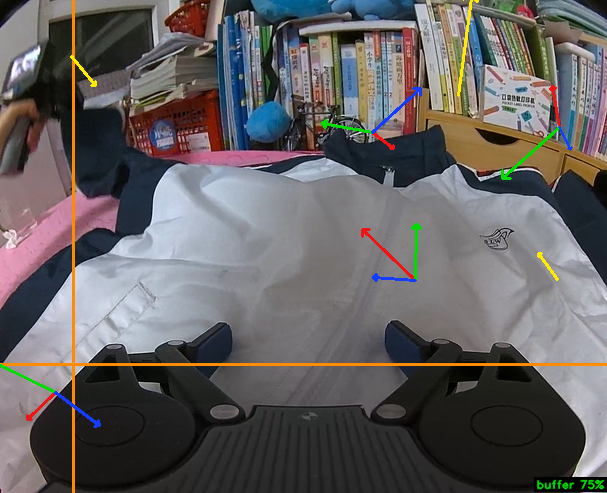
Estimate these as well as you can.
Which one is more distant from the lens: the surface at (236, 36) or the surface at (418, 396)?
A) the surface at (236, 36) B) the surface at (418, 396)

A

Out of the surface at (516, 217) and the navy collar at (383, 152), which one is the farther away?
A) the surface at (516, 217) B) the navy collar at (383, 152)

B

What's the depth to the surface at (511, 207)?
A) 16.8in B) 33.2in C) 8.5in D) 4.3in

C

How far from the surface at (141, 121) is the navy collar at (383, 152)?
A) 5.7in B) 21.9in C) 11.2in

B

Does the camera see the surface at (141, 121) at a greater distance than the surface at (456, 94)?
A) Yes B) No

A

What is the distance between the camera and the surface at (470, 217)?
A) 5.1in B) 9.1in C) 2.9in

B

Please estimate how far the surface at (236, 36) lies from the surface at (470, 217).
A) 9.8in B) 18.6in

B

